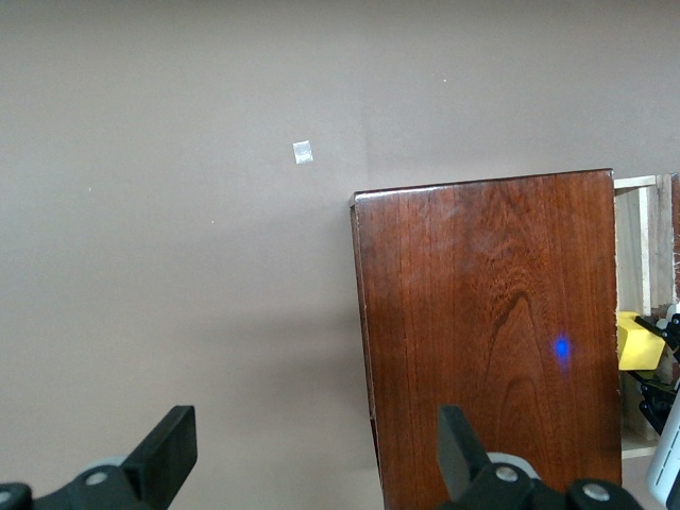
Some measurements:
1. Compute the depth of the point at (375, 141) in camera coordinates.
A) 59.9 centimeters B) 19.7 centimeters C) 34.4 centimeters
A)
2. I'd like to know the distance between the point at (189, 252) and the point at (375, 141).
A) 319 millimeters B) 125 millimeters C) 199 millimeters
A)
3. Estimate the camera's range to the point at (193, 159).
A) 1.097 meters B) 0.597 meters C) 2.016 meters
B)
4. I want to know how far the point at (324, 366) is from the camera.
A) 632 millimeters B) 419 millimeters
A)
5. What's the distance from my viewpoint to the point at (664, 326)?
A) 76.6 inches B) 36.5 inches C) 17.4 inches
C)
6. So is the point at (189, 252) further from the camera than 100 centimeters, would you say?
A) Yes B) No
B)
